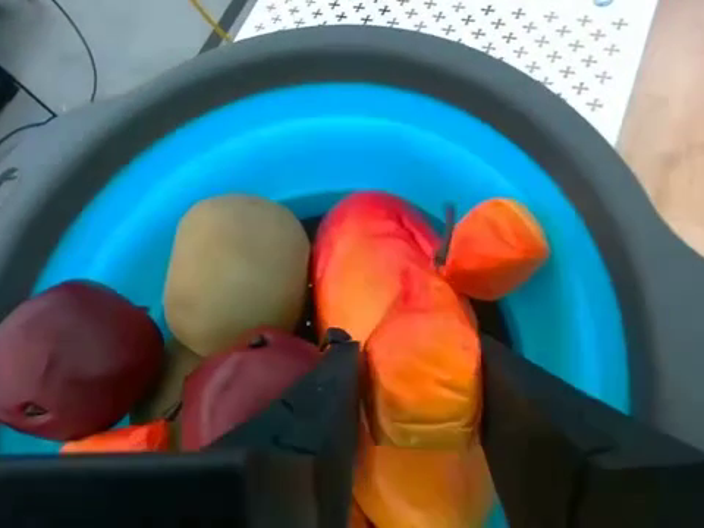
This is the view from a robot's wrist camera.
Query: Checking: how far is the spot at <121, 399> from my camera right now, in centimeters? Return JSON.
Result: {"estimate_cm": 13}
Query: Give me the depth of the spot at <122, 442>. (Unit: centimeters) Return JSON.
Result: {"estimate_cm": 13}
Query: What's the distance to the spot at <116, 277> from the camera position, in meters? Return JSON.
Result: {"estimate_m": 0.18}
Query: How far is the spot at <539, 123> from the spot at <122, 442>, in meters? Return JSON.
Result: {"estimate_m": 0.14}
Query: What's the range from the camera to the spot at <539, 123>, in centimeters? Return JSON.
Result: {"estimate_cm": 12}
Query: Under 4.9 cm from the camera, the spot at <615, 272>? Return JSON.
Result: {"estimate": false}
